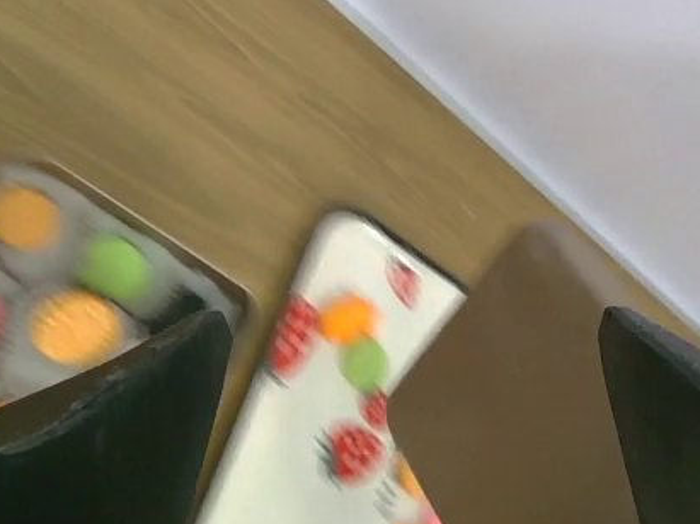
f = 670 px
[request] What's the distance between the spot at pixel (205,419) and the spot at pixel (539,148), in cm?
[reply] About 68.2 centimetres
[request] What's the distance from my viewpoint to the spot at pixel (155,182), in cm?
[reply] About 51.5 centimetres
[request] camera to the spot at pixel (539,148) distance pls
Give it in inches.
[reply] About 29.7 inches
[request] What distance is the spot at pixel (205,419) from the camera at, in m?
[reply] About 0.140 metres
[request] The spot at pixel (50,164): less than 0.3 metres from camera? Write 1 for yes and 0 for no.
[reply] 0
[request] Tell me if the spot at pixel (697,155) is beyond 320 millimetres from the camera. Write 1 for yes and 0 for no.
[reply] 1
